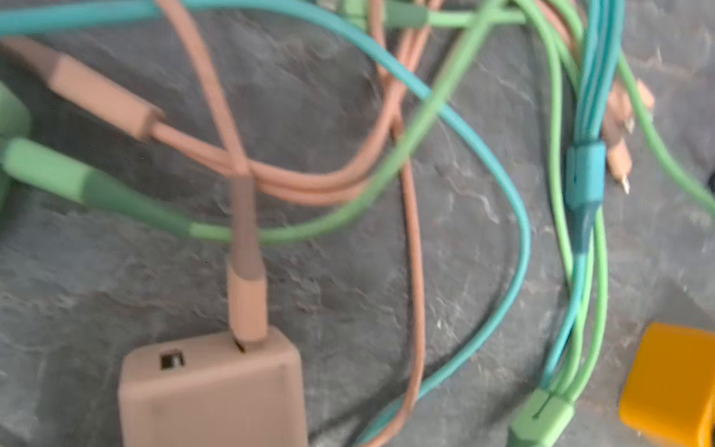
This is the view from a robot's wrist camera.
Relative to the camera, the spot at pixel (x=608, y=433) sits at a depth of one hundred eighty-nine millimetres.
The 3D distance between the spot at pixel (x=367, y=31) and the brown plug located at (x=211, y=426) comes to one hundred eleven millimetres.
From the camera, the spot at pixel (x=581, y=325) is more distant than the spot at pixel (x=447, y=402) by twenty-seven millimetres.
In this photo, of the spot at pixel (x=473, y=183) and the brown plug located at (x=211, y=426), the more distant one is the spot at pixel (x=473, y=183).
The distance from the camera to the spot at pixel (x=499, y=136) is one hundred fifty-seven millimetres.
